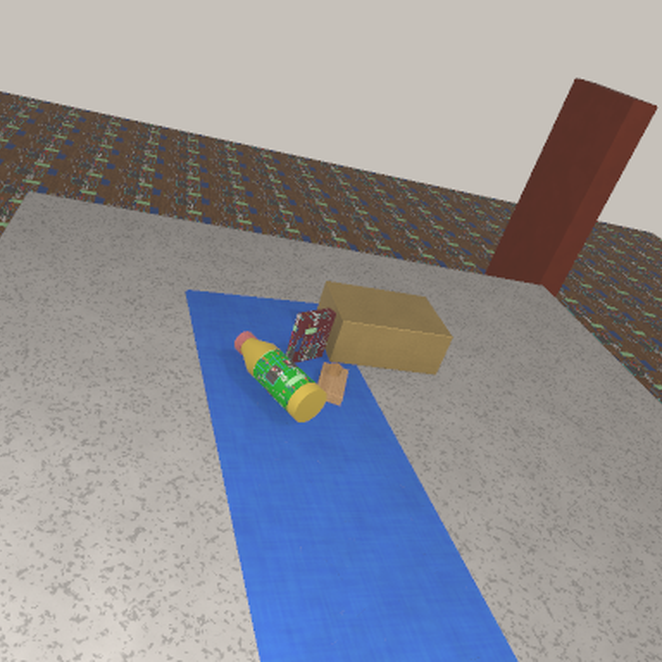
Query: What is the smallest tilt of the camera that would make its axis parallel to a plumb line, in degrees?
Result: 62
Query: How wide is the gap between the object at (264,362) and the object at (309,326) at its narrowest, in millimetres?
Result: 36
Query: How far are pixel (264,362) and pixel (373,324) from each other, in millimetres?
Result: 186
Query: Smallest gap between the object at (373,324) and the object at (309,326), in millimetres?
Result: 10
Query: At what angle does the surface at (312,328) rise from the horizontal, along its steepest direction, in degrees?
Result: 90
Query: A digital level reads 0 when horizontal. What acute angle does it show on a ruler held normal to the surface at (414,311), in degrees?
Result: 90
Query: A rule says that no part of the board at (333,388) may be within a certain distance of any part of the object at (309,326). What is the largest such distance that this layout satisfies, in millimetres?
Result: 25
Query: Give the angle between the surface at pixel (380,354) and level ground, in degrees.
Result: 90
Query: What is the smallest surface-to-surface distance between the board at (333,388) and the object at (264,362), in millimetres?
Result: 20
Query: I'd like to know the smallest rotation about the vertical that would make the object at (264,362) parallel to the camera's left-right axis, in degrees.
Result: 48
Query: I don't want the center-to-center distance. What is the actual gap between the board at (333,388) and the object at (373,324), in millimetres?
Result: 28
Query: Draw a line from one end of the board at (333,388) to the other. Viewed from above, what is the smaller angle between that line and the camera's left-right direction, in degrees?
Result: 82
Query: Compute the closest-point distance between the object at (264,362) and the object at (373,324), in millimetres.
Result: 99
